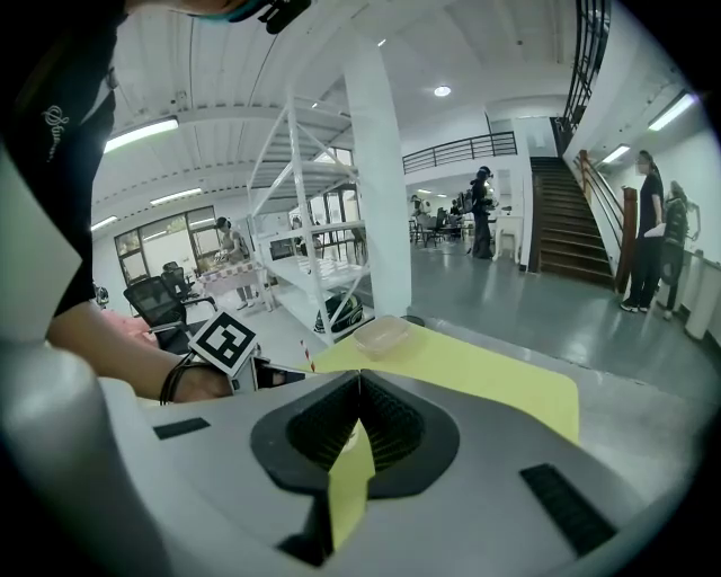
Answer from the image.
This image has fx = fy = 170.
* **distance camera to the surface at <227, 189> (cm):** 408.5
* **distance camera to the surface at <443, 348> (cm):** 43.3
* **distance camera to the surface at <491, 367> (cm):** 33.3
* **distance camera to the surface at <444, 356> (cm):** 40.8
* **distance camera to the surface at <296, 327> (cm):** 199.3
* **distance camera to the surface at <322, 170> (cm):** 110.6
